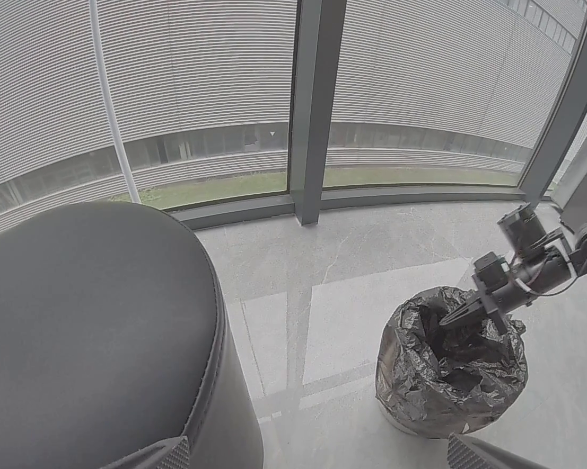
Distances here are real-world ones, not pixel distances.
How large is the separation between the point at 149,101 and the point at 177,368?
844 mm

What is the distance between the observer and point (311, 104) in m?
0.75

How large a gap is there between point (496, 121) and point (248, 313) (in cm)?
138.3

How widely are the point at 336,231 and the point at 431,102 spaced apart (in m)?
0.64

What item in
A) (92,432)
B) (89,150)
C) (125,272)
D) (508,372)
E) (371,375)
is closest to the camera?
(92,432)

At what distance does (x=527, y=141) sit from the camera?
1.23 metres

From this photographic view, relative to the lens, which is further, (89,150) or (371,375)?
(89,150)

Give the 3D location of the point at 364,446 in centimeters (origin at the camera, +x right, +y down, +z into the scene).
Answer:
(13.6, 40.5, 41.5)

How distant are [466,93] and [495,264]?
1.03m

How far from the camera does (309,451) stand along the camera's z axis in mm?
409

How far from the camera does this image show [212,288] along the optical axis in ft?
0.54

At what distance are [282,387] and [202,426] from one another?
0.47m

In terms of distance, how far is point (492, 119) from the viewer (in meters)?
1.09

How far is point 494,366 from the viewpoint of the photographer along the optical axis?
0.33 meters

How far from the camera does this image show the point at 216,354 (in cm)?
13.2

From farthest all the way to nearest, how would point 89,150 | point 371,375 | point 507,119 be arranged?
point 507,119 → point 89,150 → point 371,375

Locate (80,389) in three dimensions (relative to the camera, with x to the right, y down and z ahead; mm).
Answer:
(-101, 65, 95)

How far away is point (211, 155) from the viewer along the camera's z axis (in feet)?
2.95

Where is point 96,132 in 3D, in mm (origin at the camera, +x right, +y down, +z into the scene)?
(-572, -326, 720)

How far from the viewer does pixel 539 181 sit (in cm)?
129.7

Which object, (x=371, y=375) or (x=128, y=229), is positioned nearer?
(x=128, y=229)

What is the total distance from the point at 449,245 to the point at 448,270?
15.5 centimetres
